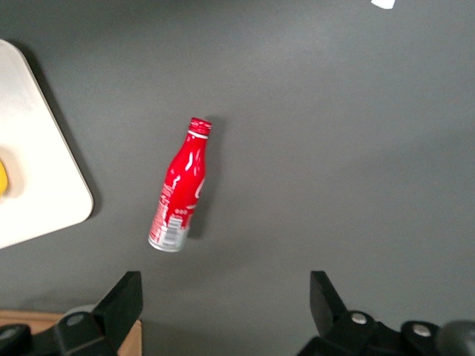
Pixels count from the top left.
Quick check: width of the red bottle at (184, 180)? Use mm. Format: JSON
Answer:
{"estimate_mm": 47}
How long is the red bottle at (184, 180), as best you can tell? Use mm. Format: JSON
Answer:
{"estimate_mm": 185}
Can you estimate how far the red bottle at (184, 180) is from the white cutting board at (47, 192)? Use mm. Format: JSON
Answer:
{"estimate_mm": 224}
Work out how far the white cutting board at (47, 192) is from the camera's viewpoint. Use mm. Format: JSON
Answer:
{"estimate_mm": 423}
